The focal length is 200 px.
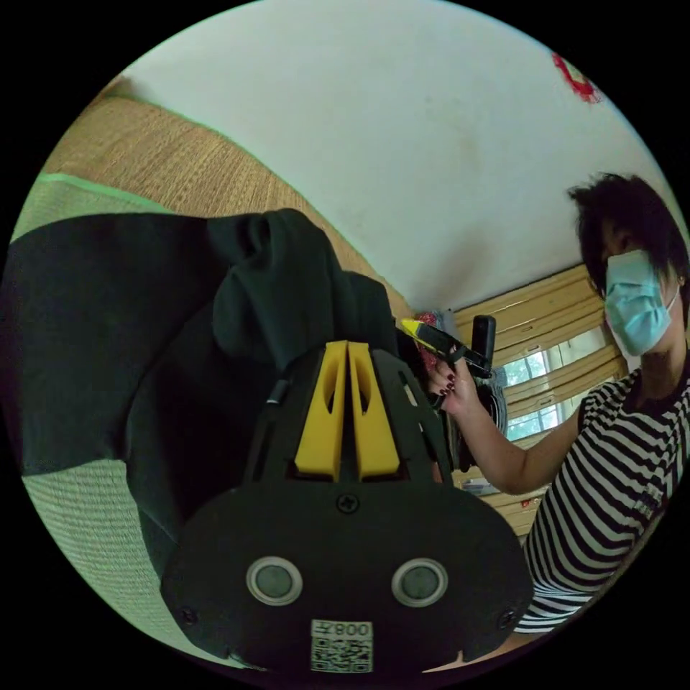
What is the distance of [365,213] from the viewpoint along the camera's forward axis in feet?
1.930

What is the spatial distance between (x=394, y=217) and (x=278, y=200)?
423 mm

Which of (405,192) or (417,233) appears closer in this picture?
(405,192)

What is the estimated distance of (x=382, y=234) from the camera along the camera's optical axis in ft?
2.278

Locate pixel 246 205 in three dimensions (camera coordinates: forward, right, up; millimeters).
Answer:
(290, -193, 276)

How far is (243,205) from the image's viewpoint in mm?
284

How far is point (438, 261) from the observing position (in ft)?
2.960

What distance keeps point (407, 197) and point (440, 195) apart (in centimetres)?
12.1

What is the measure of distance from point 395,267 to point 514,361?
1.164 m

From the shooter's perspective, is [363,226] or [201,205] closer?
[201,205]

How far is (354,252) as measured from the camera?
70.9 cm

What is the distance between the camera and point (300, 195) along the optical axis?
1.532 ft

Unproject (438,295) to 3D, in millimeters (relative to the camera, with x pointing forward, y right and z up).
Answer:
(1251, 595, 381)

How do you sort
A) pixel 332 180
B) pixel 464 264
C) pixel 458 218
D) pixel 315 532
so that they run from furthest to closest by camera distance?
pixel 464 264, pixel 458 218, pixel 332 180, pixel 315 532

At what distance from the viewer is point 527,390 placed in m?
1.168

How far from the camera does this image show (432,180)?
465mm

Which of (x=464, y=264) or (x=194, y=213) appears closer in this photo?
(x=194, y=213)

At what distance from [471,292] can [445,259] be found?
1.826 feet

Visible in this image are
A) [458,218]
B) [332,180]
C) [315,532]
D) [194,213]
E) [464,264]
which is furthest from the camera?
[464,264]

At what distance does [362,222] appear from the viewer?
2.047 feet

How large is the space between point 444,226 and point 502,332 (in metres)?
1.049

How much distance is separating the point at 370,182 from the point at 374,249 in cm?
30.9

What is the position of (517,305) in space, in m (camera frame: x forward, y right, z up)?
(1.222, 1.309, 0.369)
